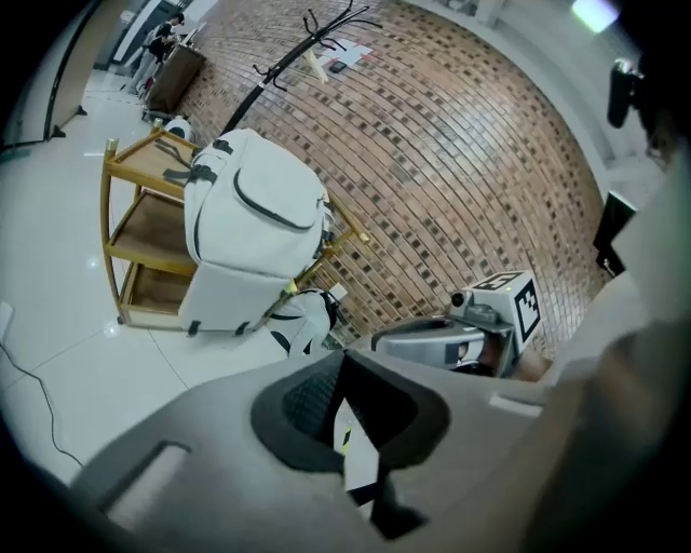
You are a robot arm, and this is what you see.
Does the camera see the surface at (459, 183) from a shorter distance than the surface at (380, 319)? Yep
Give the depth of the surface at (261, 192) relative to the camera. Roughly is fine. 31cm from the camera.
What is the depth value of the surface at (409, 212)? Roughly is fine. The camera is 79cm from the surface at (409, 212).
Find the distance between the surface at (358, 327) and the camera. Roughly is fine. Maybe 106cm.
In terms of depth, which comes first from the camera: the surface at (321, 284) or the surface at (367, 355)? It looks like the surface at (367, 355) is nearer.
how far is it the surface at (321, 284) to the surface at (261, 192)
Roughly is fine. The distance is about 77cm.
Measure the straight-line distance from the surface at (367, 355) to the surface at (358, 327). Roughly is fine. About 102cm apart.
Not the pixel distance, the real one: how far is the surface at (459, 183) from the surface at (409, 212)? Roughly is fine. It comes to 31cm.
